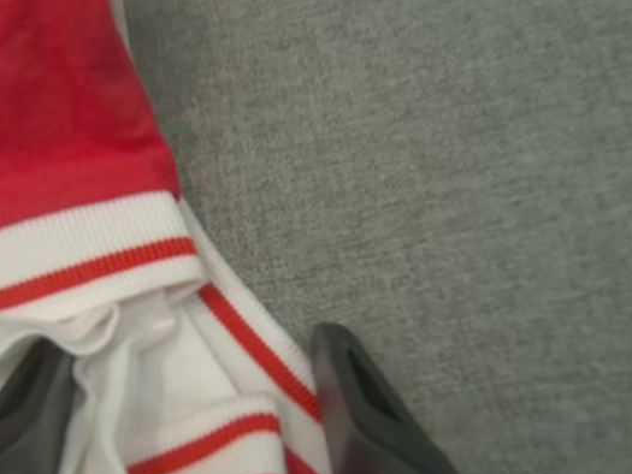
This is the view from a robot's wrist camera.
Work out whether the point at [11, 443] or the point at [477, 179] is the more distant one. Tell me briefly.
The point at [477, 179], by depth.
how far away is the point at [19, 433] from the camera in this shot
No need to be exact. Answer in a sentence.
It's about 0.07 m away.
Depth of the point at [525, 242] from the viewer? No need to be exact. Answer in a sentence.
It's about 0.11 m away.
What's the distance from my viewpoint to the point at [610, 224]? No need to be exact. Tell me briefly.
0.11 m, roughly.
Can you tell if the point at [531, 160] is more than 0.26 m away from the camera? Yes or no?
no
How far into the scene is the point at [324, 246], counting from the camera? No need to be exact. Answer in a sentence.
I'd say 0.11 m.
